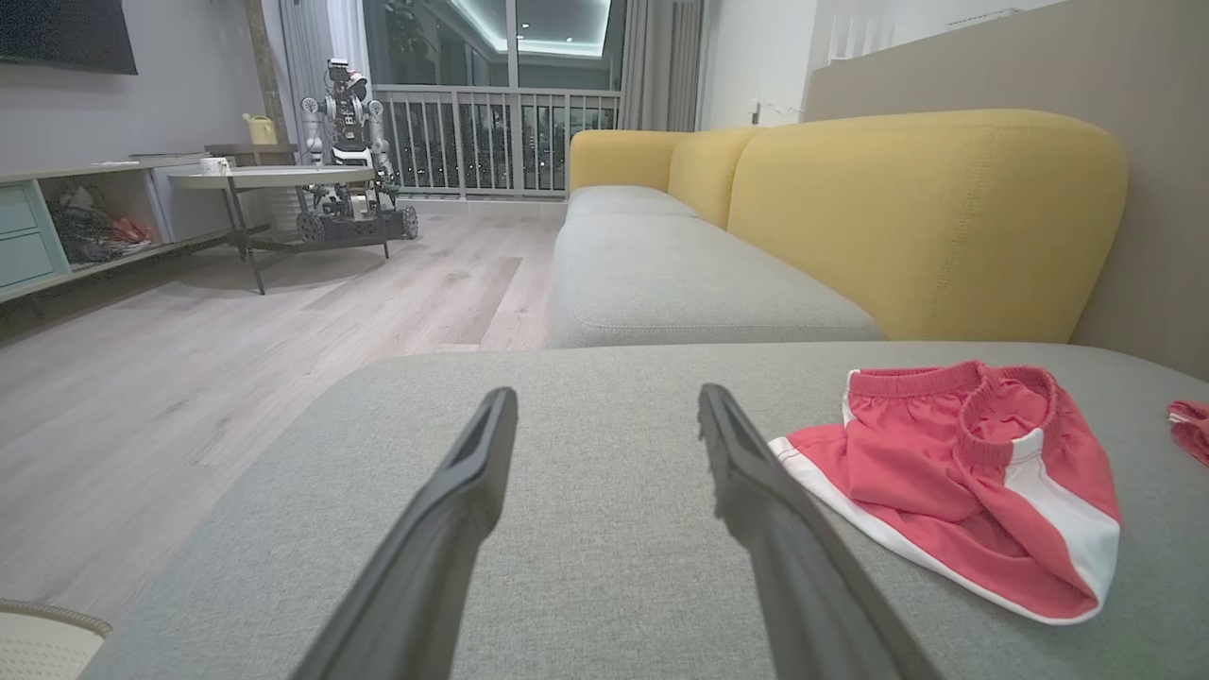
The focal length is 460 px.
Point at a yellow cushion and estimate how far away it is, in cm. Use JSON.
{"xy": [942, 211], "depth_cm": 71.8}
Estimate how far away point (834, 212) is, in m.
1.018
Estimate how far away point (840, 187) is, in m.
1.002
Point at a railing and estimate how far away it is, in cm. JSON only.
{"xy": [480, 138], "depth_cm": 386.1}
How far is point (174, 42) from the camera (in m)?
2.289
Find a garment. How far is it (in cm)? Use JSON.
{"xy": [963, 470], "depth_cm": 28.5}
